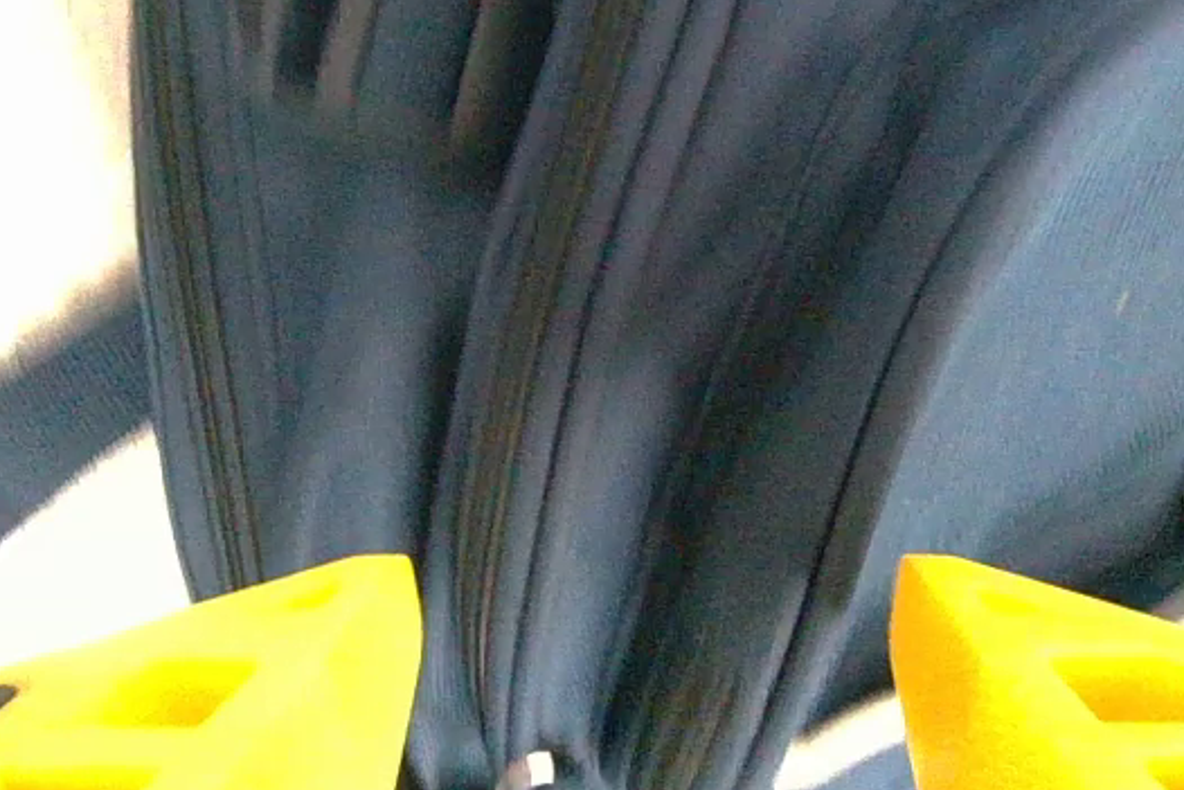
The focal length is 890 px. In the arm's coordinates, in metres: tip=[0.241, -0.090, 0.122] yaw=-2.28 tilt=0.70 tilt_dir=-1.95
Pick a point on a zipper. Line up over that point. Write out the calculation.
Zipper: pixel (172, 192)
Where the gripper would land: (386, 403)
Error right in the picture ~ -0.024 m
Error up in the picture ~ 0.034 m
Picture right, in the arm's axes = (cos(yaw), sin(yaw)) = (cos(-2.28), sin(-2.28)) = (-0.651, -0.759)
Picture up, in the arm's axes = (-sin(yaw), cos(yaw)) = (0.759, -0.651)
Move = error right * picture right + error up * picture up = -0.024 * (-0.651, -0.759) + 0.034 * (0.759, -0.651) = (0.041, -0.004) m
Target = tip + move = (0.241, -0.090) + (0.041, -0.004) = (0.282, -0.094) m
Distance to move = sqrt(0.041**2 + (-0.004)**2) = 0.041 m
Already lined up (within 0.02 m)? 0.041 >= 0.02, so no
